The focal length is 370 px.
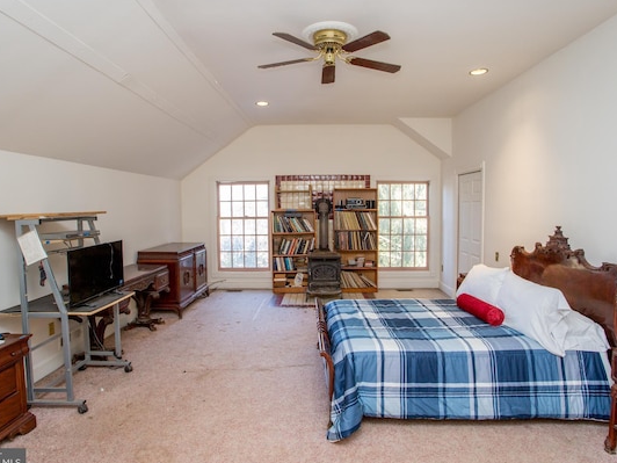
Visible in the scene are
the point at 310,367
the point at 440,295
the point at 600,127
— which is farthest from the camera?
the point at 440,295

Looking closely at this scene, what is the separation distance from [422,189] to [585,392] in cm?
436

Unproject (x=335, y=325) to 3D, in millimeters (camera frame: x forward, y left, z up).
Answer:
(2920, -214, -733)

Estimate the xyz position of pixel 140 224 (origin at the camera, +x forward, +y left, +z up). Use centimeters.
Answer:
(509, 226, 10)

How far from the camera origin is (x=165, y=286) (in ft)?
15.6

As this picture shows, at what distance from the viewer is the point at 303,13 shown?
8.43 feet

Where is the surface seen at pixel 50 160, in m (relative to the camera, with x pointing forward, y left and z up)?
(3.42, 2.33, 0.64)

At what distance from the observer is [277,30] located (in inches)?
111

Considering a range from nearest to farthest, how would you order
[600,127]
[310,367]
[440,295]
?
[600,127]
[310,367]
[440,295]

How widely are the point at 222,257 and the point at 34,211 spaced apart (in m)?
3.56

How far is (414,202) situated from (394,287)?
1496 millimetres

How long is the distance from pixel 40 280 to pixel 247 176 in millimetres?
3616

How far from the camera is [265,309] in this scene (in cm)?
526

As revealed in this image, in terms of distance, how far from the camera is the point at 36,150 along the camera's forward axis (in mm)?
3154

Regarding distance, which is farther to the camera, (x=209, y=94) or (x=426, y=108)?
(x=426, y=108)

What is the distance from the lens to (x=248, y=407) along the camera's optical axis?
275cm

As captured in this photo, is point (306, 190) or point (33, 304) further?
point (306, 190)

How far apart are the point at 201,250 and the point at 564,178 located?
188 inches

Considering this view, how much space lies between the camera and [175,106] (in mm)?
3904

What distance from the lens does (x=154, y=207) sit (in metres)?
5.50

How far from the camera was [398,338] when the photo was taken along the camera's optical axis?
2.60m

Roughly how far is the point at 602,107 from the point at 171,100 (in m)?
3.71

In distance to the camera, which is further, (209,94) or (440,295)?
(440,295)
